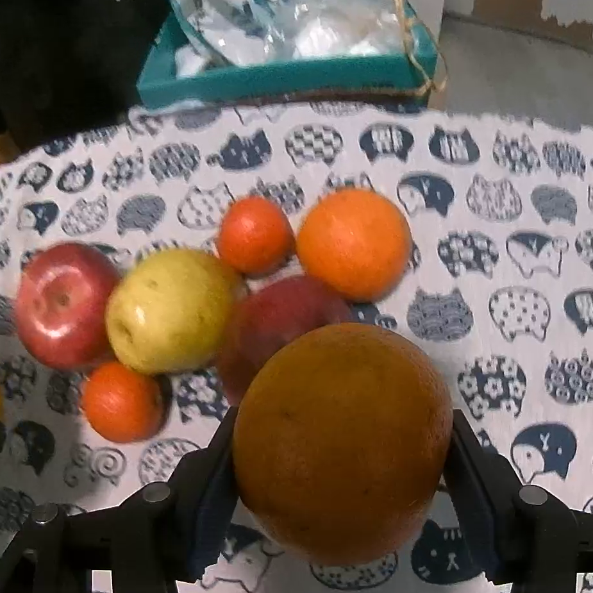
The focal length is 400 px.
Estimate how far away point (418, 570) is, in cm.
16.3
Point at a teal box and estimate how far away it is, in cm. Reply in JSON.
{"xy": [345, 75], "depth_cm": 38.0}
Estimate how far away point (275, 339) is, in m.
0.154
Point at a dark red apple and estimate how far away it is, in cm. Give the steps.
Pixel: (299, 304)
Edges: (217, 368), (328, 287)
Span in the image = sqrt((328 - 217)**2 + (368 - 287)**2) = 137 px
Real span ~ 6.1 cm
Distance from the camera = focal length * real span / span in the image = 400 * 6.1 / 137 = 17.8 cm
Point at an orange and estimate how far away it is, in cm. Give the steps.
Pixel: (356, 238)
Edges: (309, 212), (404, 271)
Span in the image = sqrt((404 - 309)**2 + (271 - 212)**2) = 112 px
Real span ~ 5.9 cm
Distance from the camera = focal length * real span / span in the image = 400 * 5.9 / 112 = 21.1 cm
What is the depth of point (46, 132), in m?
0.580
